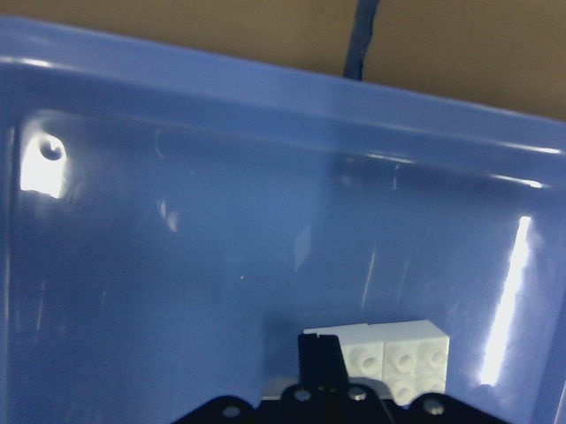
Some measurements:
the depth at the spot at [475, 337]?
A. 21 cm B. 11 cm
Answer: A
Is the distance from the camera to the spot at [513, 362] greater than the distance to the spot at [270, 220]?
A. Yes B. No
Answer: A
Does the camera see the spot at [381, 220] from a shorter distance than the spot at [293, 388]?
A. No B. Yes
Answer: A
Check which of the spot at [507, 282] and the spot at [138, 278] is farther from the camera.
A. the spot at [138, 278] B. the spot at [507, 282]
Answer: B
